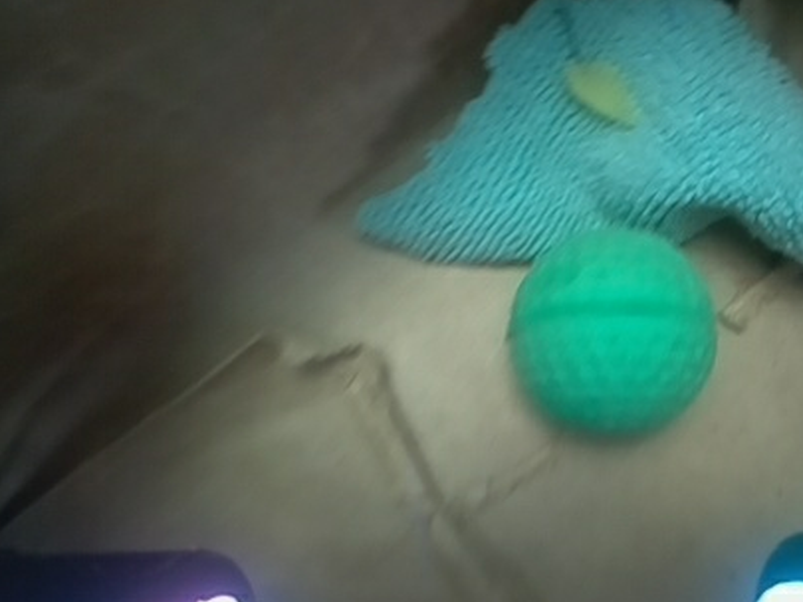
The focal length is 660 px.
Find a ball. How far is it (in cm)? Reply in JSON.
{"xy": [611, 325], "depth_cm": 11.8}
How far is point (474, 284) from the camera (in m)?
0.148
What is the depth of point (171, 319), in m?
0.139
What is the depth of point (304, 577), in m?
0.140
